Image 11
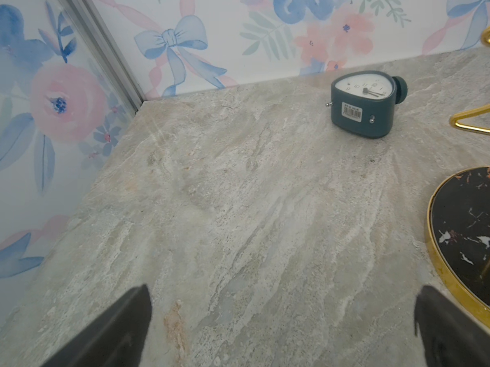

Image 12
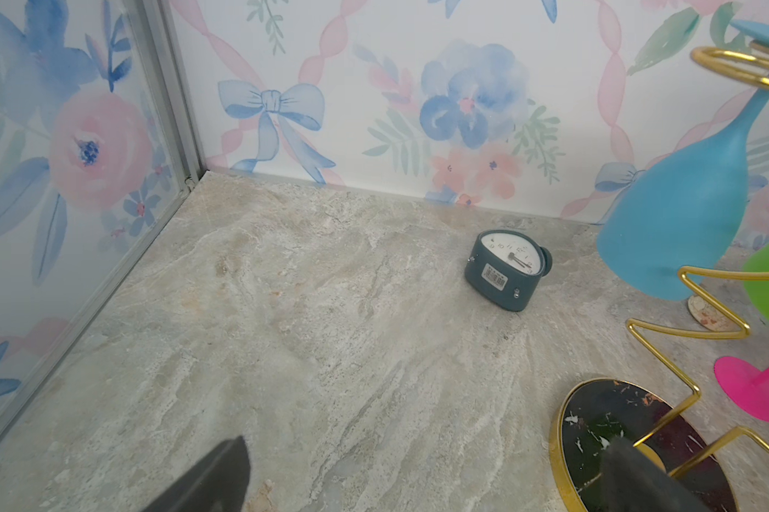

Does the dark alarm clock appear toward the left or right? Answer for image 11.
right
